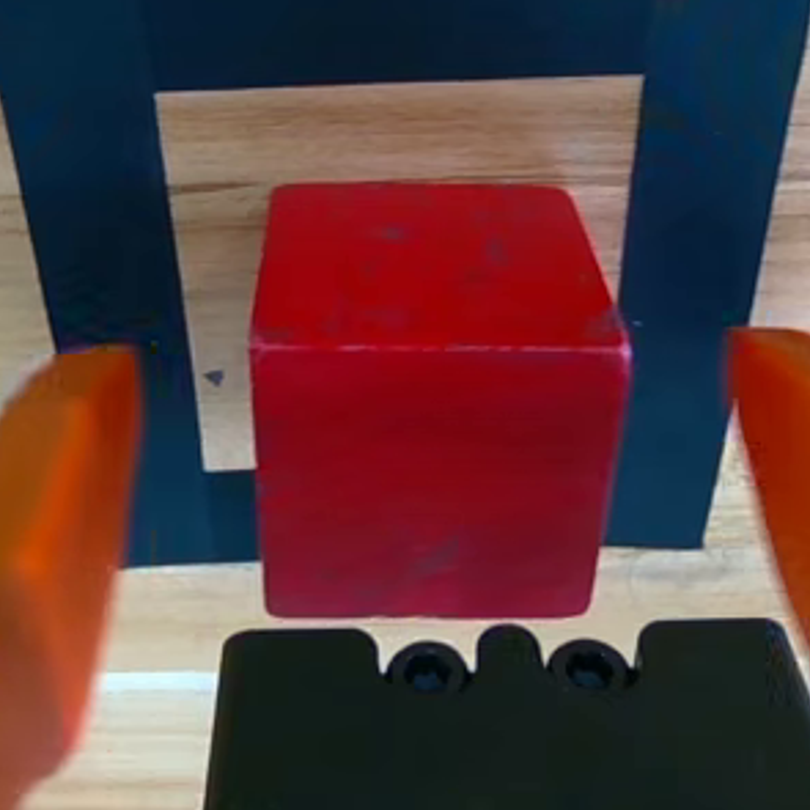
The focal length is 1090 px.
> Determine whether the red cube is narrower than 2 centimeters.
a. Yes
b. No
b
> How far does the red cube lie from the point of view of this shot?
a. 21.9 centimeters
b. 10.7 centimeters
b
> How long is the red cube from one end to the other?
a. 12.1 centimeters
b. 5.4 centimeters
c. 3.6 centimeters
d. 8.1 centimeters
b
